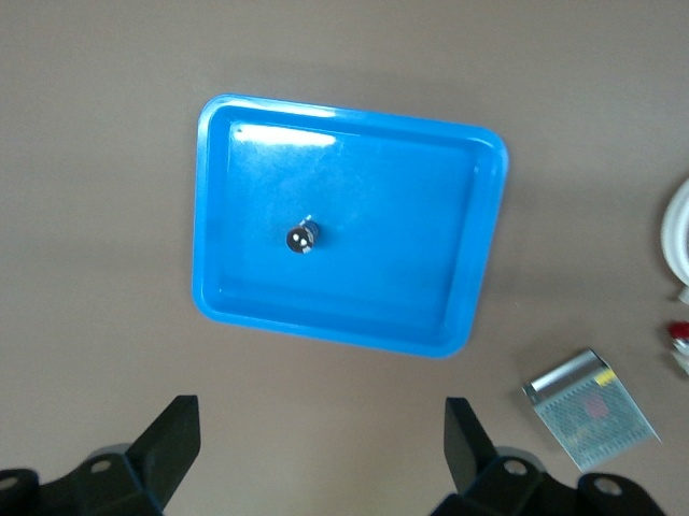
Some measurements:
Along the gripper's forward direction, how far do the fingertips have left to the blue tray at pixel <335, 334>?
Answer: approx. 13.3 in
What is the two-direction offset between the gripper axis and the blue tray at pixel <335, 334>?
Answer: 0.2 in left and 2.2 in down
